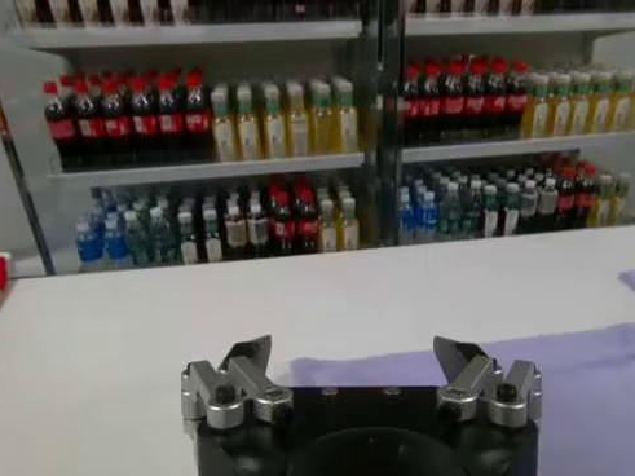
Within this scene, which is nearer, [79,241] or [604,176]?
[79,241]

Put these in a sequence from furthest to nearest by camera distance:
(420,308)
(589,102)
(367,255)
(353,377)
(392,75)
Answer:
(589,102), (392,75), (367,255), (420,308), (353,377)

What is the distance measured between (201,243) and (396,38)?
823mm

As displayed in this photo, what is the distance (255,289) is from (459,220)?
112.3cm

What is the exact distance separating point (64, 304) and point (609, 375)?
50.1 centimetres

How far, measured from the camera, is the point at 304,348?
36.5cm

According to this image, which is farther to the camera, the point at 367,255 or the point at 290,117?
the point at 290,117

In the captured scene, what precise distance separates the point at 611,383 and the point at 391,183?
0.97 m

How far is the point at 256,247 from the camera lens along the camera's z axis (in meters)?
1.36

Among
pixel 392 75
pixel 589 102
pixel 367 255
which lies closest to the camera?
pixel 367 255

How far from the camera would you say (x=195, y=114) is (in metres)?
1.21

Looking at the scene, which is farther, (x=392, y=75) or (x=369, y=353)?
(x=392, y=75)

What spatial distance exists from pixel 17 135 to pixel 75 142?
13.2cm

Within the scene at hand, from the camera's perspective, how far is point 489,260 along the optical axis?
490 mm

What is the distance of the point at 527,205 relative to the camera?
4.704ft

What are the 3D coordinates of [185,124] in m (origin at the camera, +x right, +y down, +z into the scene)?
(-0.371, -0.318, 1.213)

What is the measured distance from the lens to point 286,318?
405mm

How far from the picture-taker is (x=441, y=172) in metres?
1.57

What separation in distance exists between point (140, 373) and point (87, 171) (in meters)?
1.04

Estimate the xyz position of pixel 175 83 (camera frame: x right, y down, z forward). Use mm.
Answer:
(-403, -438, 1221)

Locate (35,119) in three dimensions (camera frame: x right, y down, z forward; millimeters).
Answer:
(-767, -321, 1171)

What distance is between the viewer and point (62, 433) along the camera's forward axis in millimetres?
292

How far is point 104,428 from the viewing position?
295mm
